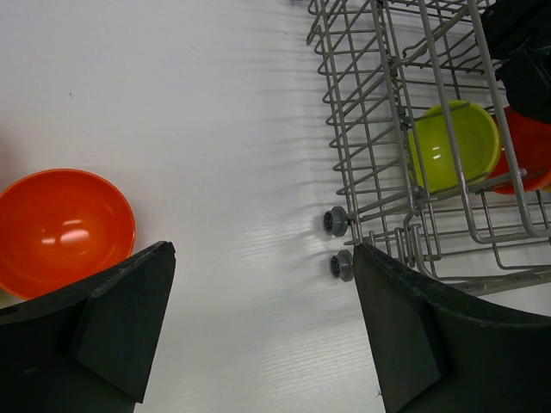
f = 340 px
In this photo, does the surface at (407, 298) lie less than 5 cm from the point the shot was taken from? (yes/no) No
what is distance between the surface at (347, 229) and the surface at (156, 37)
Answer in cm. Approx. 32.6 cm
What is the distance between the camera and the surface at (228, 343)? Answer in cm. Approx. 34.8 cm
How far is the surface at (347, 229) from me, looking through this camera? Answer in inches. Approx. 16.3 in
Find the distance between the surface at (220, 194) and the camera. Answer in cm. Approx. 38.0 cm
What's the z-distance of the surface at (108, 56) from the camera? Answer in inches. Approx. 14.8 in
